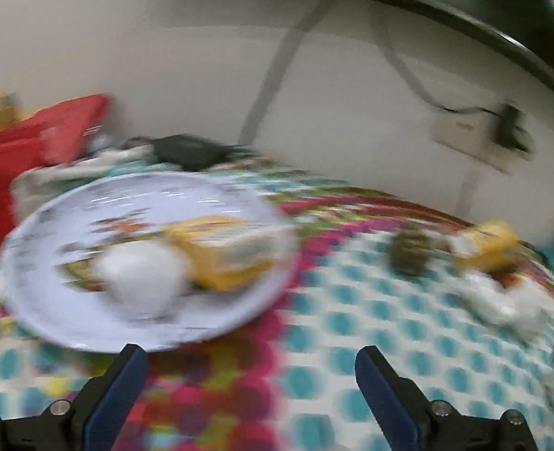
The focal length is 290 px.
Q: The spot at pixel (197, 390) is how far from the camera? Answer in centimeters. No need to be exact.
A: 14
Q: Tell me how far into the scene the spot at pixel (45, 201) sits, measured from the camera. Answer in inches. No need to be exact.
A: 11
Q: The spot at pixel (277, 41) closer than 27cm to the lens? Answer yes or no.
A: no
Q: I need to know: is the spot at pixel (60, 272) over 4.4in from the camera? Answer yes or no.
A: yes
